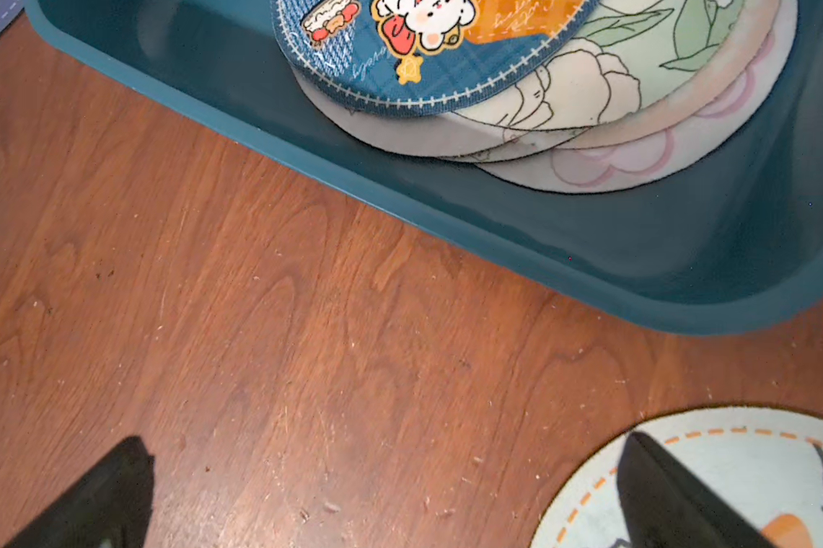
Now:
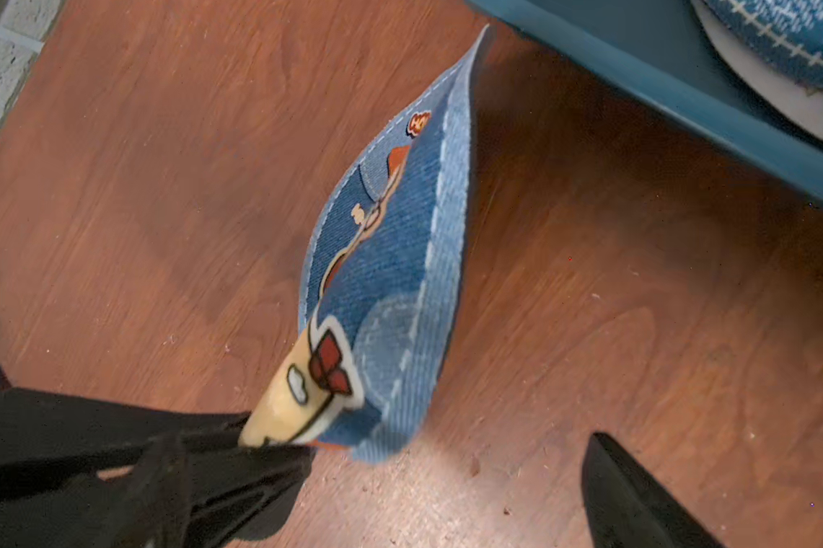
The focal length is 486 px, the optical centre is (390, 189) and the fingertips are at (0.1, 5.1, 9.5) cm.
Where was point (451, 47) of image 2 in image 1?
[144, 111]
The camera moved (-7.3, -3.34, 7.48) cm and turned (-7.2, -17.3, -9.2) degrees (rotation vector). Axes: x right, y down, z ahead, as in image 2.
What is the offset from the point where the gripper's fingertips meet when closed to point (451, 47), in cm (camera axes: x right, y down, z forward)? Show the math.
Same point in image 1: (144, 111)
Lens distortion: small
Corrected for the turn = (144, 111) rotated by (7.2, 17.3, 9.2) degrees = (322, 32)
Shift in x = 322 - 451 = -129 px
Pixels from centre = 322 - 390 = -68 px
Depth = (focal length · move right - pixels from centre · move ahead) / shift = (486 · (-7.3) - (-68) · 7.48) / (-129) = (-3547.8 - (-508.64)) / (-129) = -3039.16 / (-129) = 23.6 cm
Right of the camera ≈ 2.9 cm
Down from the camera ≈ -6.4 cm
Offset = (right, down, depth) - fingertips = (2.9, -6.4, 23.6) - (0.1, 5.1, 9.5) = (2.8, -11.5, 14.1) cm
Between the fingers? no
